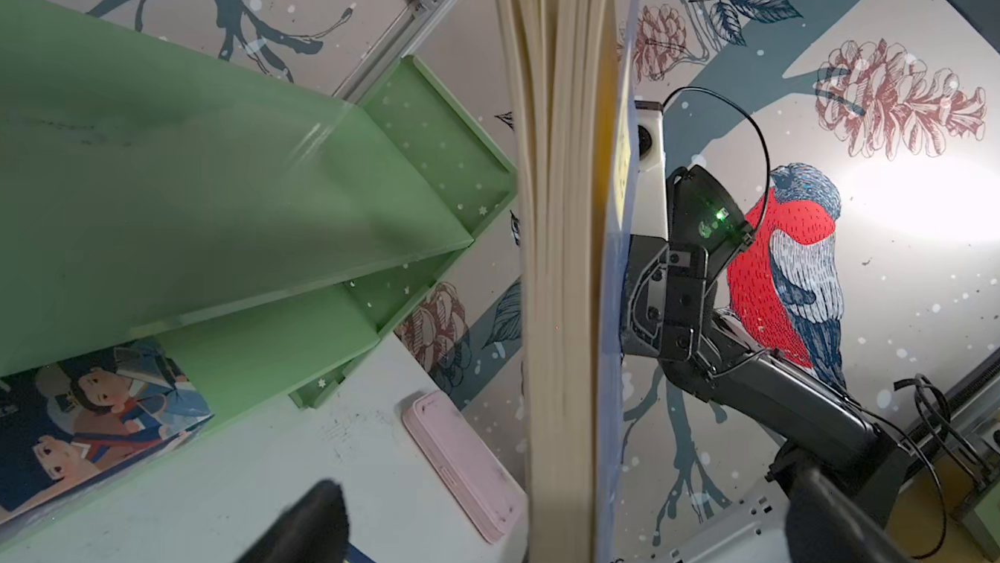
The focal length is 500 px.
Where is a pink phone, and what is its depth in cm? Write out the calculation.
Pixel: (484, 485)
Endpoints: (442, 480), (488, 447)
Span in pixels = sqrt((488 - 442)^2 + (480 - 447)^2) = 57 px
True span: about 8.1 cm
Depth = focal length * true span / span in pixels = 500 * 8.1 / 57 = 71.1 cm
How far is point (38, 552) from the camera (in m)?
0.33
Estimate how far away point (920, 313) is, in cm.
75.7
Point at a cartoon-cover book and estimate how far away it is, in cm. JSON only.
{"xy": [67, 436], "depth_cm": 25.0}
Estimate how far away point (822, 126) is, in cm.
75.5
